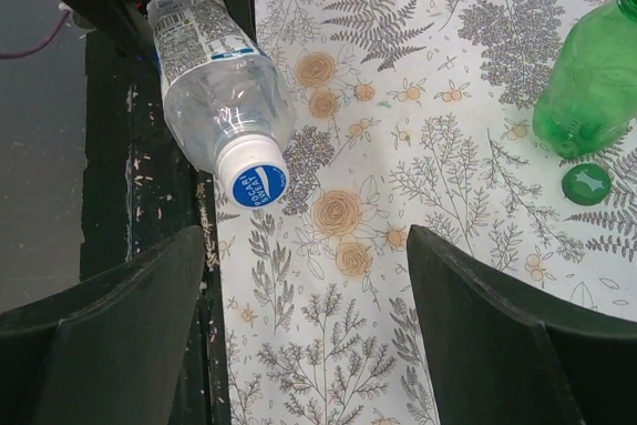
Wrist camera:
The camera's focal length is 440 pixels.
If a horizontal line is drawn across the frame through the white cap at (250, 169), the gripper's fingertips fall below it.
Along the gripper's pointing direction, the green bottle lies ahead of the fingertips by 0.12m.
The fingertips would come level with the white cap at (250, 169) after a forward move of 0.04m.
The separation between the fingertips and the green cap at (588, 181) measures 0.26m.
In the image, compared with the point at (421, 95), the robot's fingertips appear lower.
